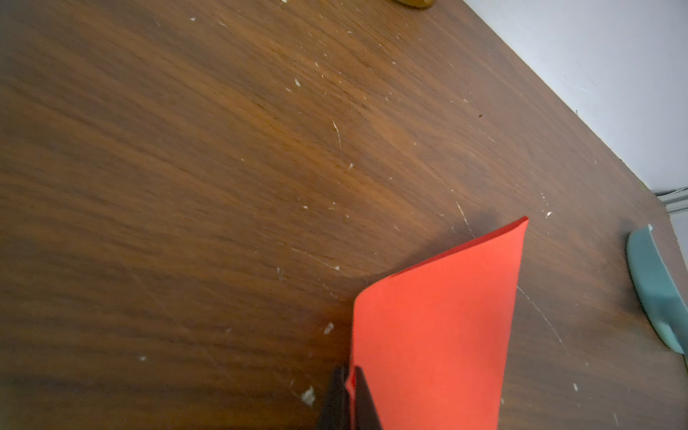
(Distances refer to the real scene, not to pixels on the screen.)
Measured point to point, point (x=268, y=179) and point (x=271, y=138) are 0.8 inches apart.
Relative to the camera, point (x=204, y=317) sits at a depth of 3.2 inches.
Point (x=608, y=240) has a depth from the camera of 10.6 inches.
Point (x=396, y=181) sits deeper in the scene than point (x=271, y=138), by 1.2 inches.
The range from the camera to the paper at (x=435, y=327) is 4.8 inches.
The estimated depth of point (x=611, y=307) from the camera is 9.0 inches.
